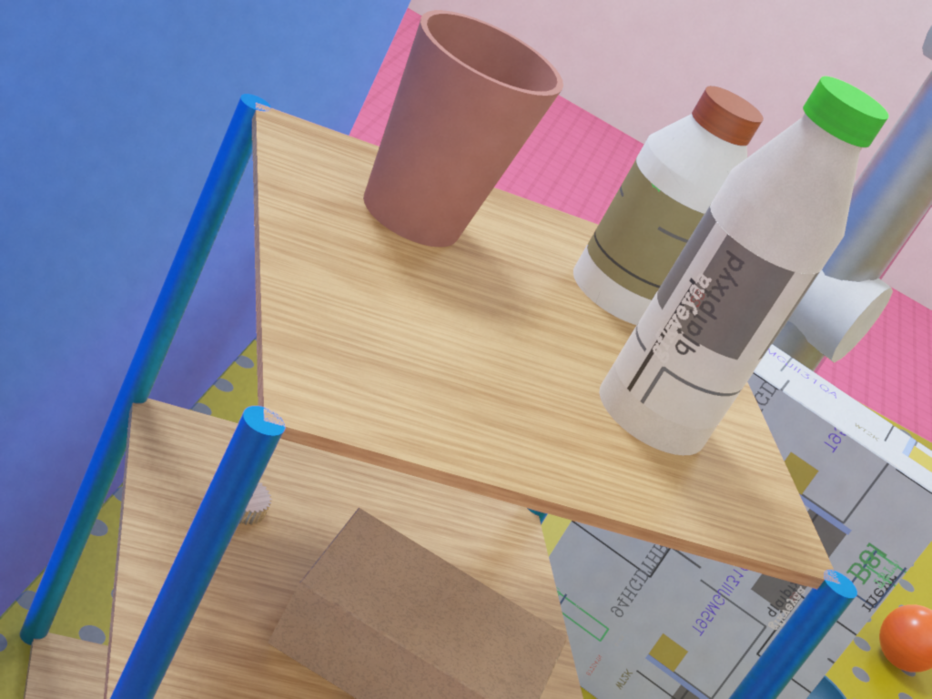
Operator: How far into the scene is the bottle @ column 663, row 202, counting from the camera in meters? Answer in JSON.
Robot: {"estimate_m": 0.702}
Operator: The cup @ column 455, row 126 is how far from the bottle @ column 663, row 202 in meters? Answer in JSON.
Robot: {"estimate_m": 0.106}
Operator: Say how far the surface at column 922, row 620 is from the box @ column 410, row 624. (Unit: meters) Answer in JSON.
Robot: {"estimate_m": 0.715}
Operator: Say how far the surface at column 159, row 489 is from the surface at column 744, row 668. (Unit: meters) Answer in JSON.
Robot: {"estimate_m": 0.463}
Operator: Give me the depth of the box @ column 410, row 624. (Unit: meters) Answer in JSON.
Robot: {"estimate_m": 0.716}
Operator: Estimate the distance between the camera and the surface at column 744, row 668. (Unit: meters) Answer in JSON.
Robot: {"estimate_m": 1.052}
